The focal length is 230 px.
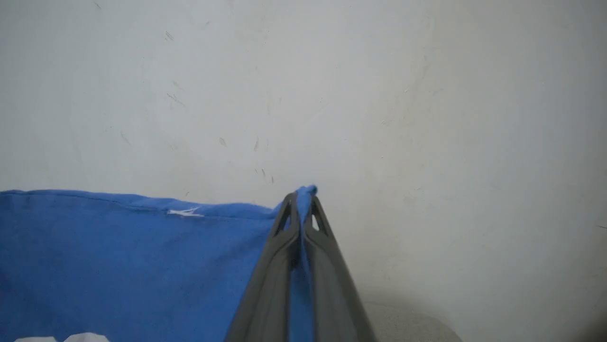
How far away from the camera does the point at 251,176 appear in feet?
1.48

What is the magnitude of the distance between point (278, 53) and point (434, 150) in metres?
0.29

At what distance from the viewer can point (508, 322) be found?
52.1 centimetres

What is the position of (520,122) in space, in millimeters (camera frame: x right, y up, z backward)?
(327, 100, -341)

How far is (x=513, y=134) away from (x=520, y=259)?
10.30 inches

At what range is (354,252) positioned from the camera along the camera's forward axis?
1.628 feet

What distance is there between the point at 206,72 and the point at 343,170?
10.96 inches

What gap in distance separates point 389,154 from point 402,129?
0.04 m

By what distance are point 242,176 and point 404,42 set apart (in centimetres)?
34.1

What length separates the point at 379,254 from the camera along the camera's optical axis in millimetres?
489

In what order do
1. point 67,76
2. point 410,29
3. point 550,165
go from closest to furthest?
point 410,29
point 550,165
point 67,76

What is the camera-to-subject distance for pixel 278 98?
37.7 cm

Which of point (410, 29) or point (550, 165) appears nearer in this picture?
point (410, 29)

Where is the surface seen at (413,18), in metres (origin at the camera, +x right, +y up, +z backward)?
(0.147, 0.228, -0.307)

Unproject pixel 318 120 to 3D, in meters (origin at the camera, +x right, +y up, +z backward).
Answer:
(0.024, 0.112, -0.385)

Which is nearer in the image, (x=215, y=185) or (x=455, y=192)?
(x=455, y=192)

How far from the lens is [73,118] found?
45.2 centimetres

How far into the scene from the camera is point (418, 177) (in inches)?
15.86

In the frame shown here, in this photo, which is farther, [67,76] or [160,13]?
[67,76]

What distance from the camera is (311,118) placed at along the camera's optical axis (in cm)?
38.5

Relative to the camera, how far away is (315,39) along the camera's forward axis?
33.2 cm

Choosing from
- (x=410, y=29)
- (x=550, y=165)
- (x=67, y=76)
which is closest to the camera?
(x=410, y=29)

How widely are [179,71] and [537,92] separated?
54.5 centimetres
